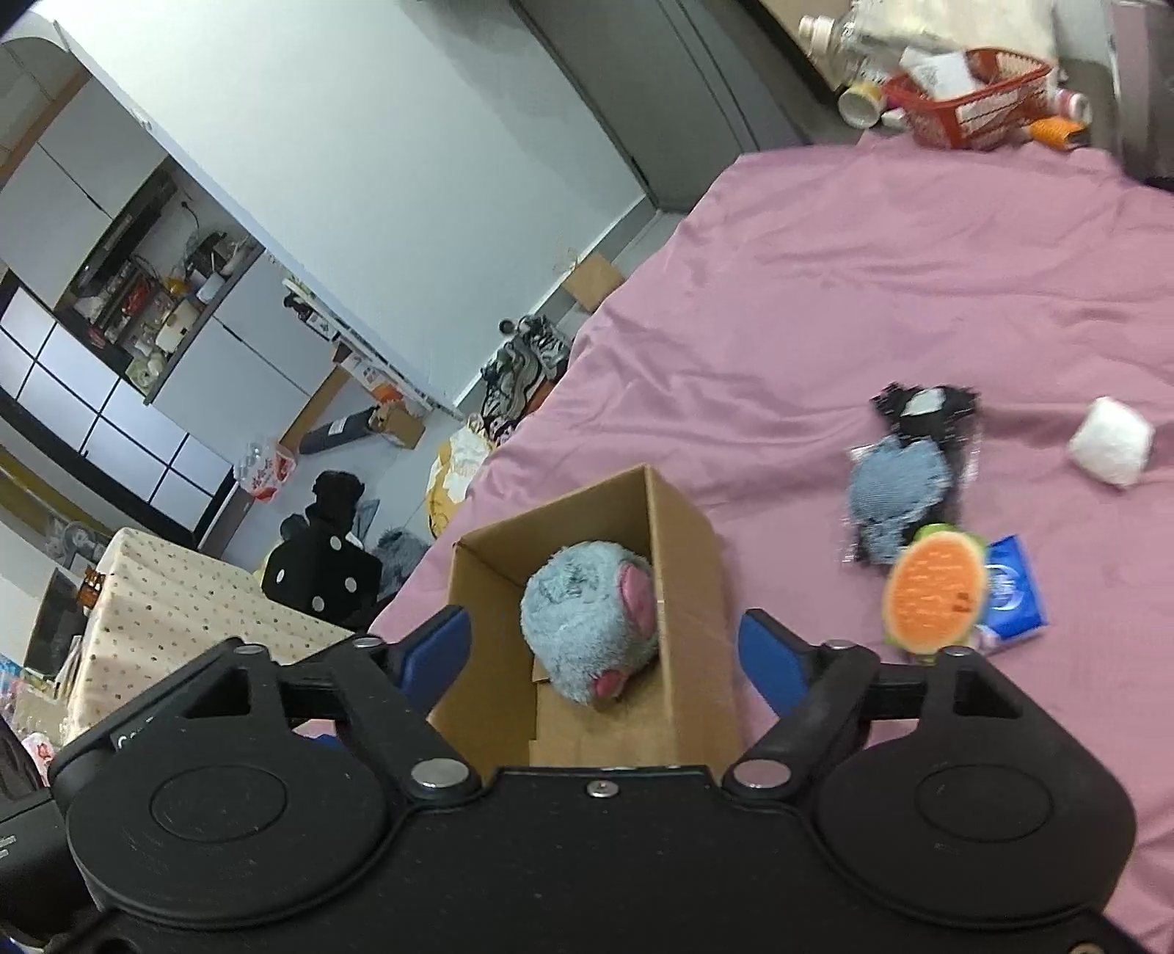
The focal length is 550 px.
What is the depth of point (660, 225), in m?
1.549
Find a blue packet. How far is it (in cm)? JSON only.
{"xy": [1013, 595], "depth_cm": 20.4}
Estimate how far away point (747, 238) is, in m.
0.496
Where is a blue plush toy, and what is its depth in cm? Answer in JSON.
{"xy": [588, 624], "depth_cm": 29.0}
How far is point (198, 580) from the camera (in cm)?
62.4
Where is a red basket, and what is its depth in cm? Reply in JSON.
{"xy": [971, 103], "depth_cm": 36.3}
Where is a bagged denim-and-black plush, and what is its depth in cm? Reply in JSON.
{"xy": [907, 478], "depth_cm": 24.5}
